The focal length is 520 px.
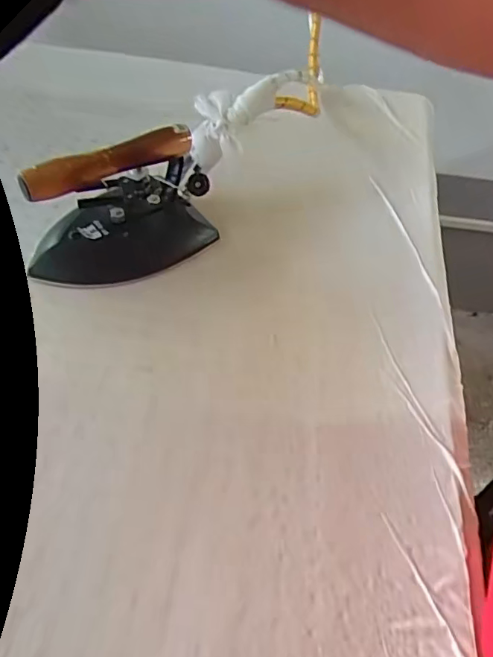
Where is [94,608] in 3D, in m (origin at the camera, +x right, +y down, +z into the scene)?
(-0.105, 0.194, 0.359)

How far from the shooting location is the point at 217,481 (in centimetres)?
42.8

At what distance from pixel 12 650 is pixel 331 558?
0.23 m

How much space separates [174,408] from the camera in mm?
463

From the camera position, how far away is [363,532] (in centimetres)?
40.3

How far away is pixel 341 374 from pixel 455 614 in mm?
215

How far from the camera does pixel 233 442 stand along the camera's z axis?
452 mm

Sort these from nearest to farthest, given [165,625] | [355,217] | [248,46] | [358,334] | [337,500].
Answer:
1. [165,625]
2. [337,500]
3. [358,334]
4. [355,217]
5. [248,46]

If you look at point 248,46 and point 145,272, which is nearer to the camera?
point 145,272

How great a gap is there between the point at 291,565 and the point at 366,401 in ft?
0.54

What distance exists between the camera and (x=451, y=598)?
0.37m

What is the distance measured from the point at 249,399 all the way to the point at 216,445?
0.175 feet

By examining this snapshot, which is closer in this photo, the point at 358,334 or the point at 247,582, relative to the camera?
the point at 247,582

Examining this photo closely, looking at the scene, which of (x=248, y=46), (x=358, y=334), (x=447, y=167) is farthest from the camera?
(x=447, y=167)

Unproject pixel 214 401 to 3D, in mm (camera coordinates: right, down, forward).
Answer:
(-30, 67, 472)

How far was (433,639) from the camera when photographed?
14.23 inches

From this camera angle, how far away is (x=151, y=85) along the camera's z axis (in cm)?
87.8

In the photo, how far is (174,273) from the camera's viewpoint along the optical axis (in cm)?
55.2

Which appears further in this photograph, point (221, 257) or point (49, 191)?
point (221, 257)

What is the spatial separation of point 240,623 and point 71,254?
0.37 meters

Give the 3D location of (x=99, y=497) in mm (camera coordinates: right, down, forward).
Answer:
(-116, 133, 408)

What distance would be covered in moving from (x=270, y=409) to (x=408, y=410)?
127 millimetres

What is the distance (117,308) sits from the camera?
1.688 ft
